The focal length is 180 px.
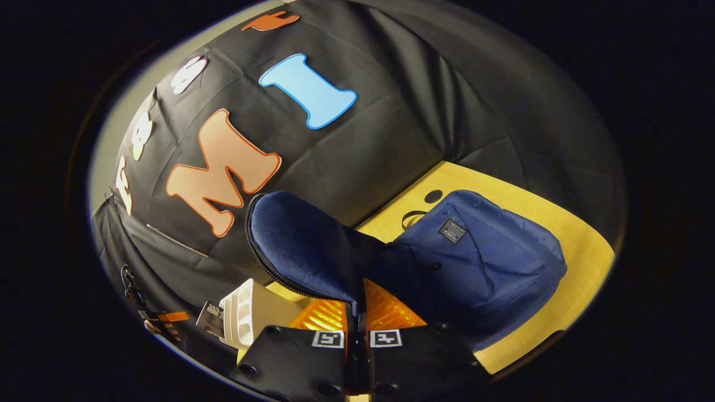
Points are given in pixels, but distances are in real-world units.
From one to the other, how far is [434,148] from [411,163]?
116 mm

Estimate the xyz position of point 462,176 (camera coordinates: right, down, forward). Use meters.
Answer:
(0.331, -0.107, 0.490)

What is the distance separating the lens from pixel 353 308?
90 mm

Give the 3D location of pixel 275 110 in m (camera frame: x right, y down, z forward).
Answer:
(-0.240, -0.318, 0.414)

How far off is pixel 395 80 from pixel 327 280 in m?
0.647

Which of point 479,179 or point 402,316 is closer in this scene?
point 402,316

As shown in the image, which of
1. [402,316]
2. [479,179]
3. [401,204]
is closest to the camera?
[402,316]

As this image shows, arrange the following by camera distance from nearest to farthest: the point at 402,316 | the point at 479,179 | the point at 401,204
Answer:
the point at 402,316
the point at 479,179
the point at 401,204

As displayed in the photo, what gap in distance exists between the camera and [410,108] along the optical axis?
0.493m

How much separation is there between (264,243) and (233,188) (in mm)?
503

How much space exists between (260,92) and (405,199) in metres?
0.615

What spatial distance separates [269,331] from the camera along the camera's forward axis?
0.060m

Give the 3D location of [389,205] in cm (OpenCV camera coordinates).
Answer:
(10.9, -0.1, 60.7)

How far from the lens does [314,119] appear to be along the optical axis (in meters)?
0.453

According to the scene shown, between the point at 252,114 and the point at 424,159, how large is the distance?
1.927 feet

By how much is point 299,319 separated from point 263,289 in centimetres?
45.5

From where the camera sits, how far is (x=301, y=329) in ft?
0.209

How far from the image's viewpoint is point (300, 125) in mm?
451

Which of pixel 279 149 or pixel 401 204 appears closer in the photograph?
pixel 279 149

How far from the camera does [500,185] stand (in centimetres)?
35.7

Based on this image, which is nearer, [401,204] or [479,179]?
[479,179]

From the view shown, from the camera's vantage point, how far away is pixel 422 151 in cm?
56.1

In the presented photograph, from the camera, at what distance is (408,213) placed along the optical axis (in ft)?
1.691
